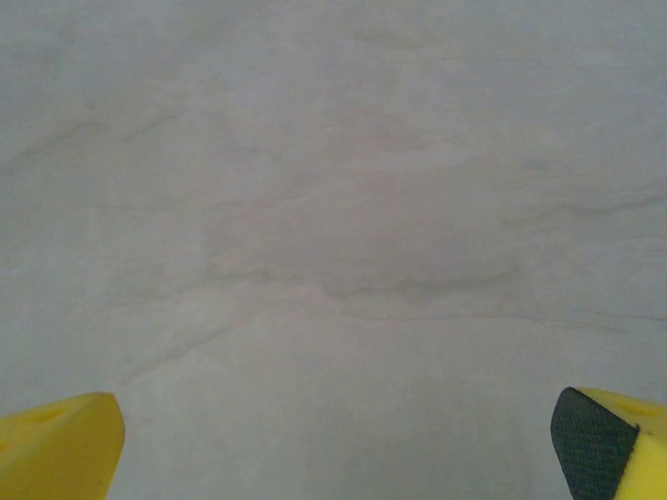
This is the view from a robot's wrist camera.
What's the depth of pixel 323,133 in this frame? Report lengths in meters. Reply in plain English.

Somewhere near 0.240m.

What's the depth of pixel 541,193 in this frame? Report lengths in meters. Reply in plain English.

Somewhere near 0.205m.

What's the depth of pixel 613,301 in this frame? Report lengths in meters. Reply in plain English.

Somewhere near 0.183m.

